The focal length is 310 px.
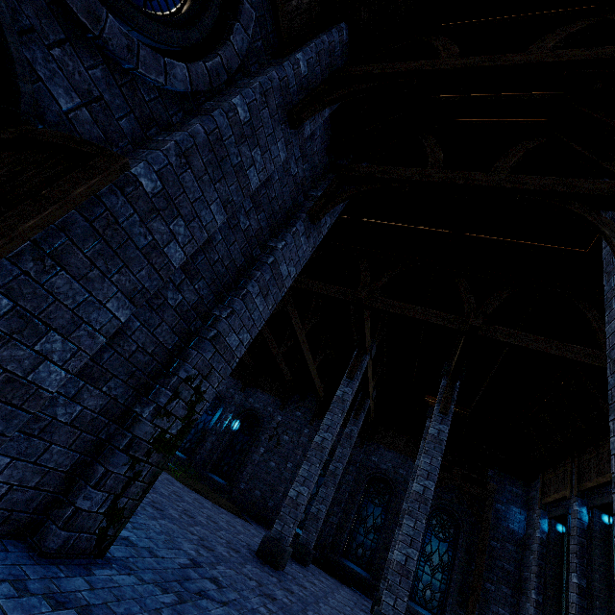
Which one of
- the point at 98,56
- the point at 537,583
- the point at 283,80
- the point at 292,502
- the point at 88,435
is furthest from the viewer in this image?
the point at 537,583

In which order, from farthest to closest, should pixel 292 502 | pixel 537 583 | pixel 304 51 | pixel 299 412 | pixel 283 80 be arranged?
pixel 299 412 > pixel 537 583 > pixel 292 502 > pixel 304 51 > pixel 283 80

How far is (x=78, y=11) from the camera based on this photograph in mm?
2229

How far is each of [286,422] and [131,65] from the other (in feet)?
57.9

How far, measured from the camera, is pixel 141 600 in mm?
3061

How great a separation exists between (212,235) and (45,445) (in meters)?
2.73

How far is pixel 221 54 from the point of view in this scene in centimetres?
337

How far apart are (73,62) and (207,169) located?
1230mm

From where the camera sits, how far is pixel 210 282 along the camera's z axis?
414 cm

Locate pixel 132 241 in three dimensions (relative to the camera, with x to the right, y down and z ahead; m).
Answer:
(-1.56, -0.59, 2.74)

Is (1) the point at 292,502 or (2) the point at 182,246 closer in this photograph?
(2) the point at 182,246

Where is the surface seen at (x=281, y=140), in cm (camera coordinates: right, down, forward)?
(-36, -229, 422)

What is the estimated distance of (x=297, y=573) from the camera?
899cm

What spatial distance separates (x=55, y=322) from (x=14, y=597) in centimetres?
195

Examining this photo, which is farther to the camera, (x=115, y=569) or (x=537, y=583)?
(x=537, y=583)

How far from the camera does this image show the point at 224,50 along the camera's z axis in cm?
340

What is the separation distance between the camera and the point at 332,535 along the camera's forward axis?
1417cm

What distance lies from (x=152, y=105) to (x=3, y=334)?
2385mm

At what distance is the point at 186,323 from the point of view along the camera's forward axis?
3949 mm

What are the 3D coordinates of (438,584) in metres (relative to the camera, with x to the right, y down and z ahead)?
(5.49, 11.59, 12.86)

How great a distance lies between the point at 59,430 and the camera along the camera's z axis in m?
2.88

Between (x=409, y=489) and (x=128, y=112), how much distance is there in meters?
13.6

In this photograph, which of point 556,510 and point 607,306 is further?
point 556,510
